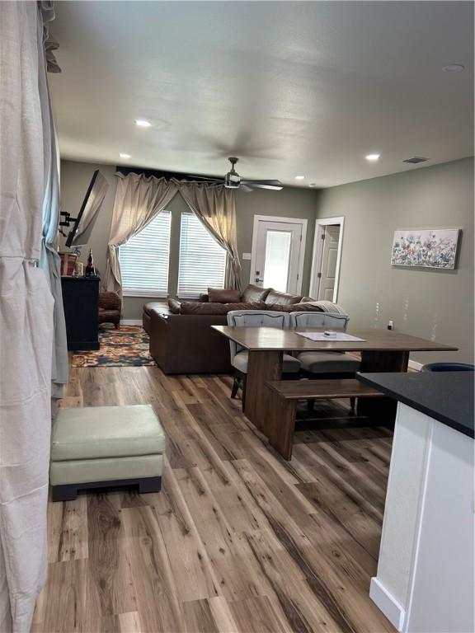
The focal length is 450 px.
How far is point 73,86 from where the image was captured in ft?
12.6

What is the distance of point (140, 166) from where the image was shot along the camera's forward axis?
7449 mm

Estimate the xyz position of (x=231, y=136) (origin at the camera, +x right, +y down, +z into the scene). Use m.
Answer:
(-0.07, -2.06, 5.14)

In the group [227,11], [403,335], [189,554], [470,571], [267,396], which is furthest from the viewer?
[403,335]

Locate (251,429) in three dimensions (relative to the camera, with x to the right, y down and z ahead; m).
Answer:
(0.11, 0.90, 3.56)

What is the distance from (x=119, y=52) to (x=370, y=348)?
2815 millimetres

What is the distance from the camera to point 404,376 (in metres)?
1.87

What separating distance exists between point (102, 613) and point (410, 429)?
4.39 feet

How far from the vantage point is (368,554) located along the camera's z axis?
214 cm

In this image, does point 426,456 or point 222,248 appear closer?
point 426,456

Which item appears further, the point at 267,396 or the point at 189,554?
the point at 267,396

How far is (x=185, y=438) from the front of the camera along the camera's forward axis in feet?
10.9

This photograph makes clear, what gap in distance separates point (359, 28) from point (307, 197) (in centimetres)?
636

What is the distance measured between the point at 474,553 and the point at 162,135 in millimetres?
5126

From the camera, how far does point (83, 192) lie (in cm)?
752

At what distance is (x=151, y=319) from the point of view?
5.85 metres

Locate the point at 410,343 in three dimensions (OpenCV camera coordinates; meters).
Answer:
(1.47, 0.23, 3.83)

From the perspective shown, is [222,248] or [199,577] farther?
[222,248]

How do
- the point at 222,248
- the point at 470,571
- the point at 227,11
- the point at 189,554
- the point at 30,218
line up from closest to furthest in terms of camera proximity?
1. the point at 470,571
2. the point at 30,218
3. the point at 189,554
4. the point at 227,11
5. the point at 222,248

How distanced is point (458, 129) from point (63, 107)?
12.6 feet

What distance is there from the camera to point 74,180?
7.46 meters

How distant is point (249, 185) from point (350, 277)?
8.37 feet

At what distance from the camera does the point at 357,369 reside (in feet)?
13.6
